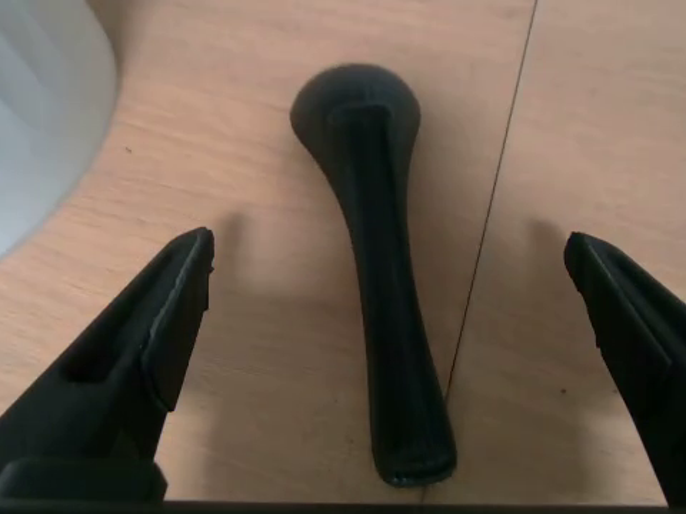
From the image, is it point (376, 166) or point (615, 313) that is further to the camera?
point (376, 166)

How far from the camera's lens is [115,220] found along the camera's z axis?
185 millimetres

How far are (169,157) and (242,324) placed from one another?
76 mm

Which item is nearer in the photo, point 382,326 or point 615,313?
point 615,313

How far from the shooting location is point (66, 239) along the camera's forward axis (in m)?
0.180

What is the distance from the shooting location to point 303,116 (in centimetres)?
17.9

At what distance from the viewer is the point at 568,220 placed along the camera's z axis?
17.0cm

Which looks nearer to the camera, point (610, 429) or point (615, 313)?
point (615, 313)

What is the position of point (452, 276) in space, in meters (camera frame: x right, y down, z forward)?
(0.039, 0.007, 0.167)

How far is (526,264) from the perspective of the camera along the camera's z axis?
166 millimetres

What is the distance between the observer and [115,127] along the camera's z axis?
0.638 feet

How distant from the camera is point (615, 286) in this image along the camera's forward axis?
3.85 inches

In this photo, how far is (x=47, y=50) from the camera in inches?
6.34

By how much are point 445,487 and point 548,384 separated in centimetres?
4.8

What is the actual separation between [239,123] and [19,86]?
0.073 metres

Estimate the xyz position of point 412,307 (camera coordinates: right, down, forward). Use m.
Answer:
(0.022, 0.016, 0.150)

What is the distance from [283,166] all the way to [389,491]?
121 millimetres

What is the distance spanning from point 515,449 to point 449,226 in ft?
0.257

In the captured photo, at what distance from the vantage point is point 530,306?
162 mm

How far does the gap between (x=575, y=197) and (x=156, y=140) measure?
0.546ft

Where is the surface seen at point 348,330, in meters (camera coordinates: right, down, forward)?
(0.002, 0.026, 0.164)
